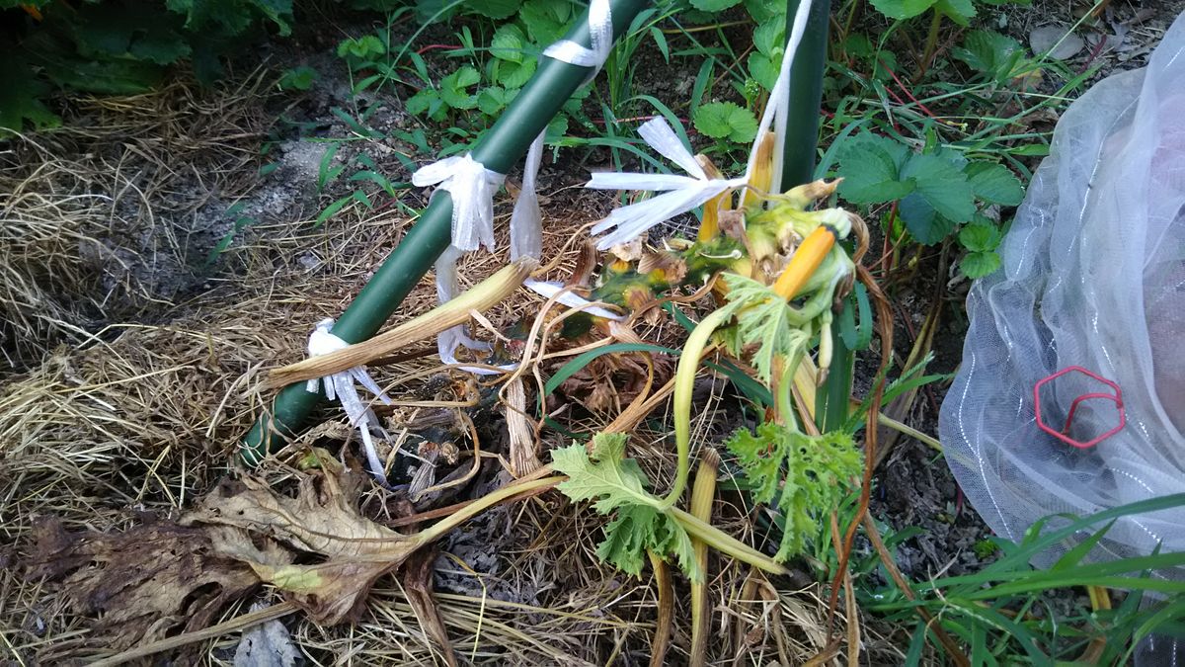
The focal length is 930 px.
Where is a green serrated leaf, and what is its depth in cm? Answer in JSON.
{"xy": [626, 502], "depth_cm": 79.0}
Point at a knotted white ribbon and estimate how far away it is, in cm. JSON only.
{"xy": [349, 393], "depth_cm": 91.8}
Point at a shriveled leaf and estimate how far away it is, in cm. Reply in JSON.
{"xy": [149, 577], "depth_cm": 84.0}
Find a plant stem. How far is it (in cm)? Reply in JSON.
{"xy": [685, 399], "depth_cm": 70.0}
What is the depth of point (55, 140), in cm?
126.7
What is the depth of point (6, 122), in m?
1.22
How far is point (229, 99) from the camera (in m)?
1.36
